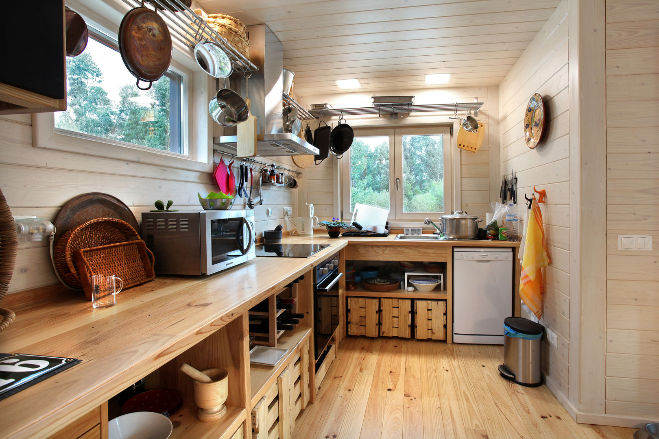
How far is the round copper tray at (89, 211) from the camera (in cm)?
128.0
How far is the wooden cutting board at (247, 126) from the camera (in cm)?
204.5
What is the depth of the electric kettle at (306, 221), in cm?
323.4
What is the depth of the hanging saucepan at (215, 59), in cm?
169.2
